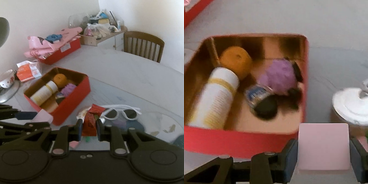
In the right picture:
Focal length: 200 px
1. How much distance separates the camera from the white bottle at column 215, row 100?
10.1 inches, roughly.
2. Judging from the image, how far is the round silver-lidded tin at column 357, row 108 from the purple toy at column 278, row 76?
I get 4.5 inches.
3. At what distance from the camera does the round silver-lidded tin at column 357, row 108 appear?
It's roughly 9.8 inches from the lens.
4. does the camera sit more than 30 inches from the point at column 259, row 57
No.
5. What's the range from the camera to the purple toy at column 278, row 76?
Looks like 10.9 inches.
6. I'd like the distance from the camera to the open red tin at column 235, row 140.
That's 8.6 inches.
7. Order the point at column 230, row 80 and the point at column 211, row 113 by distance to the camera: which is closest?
The point at column 211, row 113.
